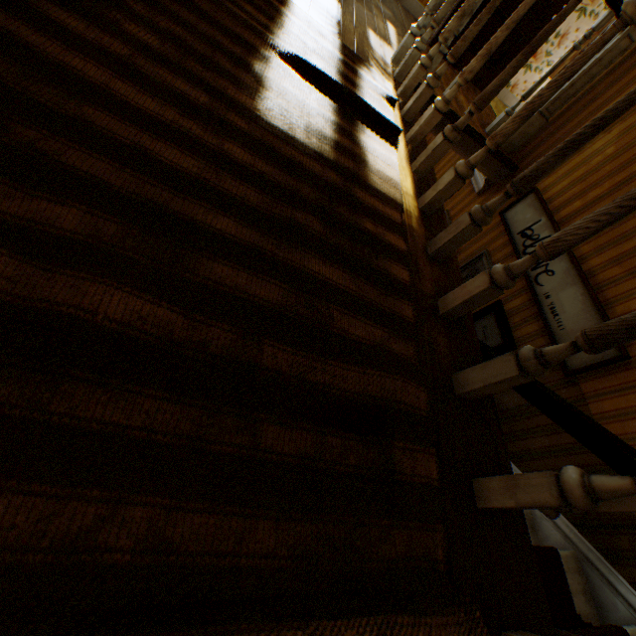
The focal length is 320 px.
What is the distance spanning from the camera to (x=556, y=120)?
342cm

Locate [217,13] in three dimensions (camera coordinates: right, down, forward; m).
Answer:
(-0.46, -1.37, 1.44)

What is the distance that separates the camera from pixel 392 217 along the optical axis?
4.70ft

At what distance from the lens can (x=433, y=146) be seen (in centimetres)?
176

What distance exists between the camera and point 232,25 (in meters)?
1.46

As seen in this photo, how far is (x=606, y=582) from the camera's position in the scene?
6.52 ft

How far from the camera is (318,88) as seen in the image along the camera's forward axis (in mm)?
1663

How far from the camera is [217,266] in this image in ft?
2.61

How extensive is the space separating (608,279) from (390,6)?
14.3 ft

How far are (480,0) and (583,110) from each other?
4.93ft

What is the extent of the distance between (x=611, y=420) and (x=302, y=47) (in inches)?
124

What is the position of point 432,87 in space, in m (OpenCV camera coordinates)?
(0.76, -1.51, 2.09)

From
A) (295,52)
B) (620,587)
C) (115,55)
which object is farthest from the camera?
(620,587)

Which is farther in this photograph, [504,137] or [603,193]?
[603,193]

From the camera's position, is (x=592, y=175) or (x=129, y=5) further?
(x=592, y=175)

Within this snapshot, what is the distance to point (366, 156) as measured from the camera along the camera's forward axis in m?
1.59

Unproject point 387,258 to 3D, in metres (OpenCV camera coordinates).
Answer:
(0.27, -0.23, 1.25)

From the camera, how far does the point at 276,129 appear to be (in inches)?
49.9

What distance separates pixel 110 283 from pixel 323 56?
2.04 m

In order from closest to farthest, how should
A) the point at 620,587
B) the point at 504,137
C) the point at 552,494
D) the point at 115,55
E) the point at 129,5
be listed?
the point at 552,494 → the point at 115,55 → the point at 129,5 → the point at 504,137 → the point at 620,587

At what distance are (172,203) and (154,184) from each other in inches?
2.7

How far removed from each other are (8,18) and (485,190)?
4.38 meters

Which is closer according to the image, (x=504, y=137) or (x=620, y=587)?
(x=504, y=137)
